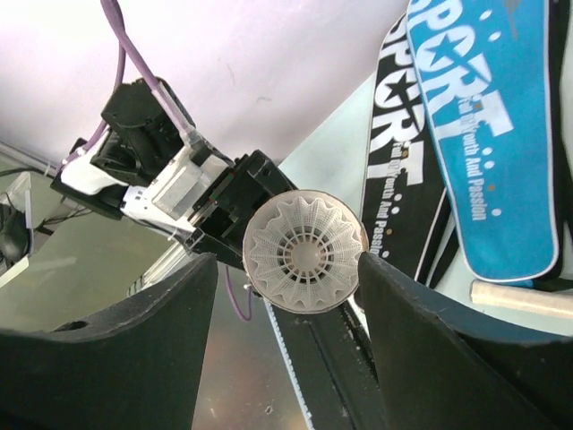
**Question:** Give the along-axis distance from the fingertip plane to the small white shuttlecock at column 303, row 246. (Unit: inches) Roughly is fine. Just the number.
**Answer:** 1

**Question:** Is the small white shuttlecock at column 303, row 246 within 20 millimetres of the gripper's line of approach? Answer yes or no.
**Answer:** no

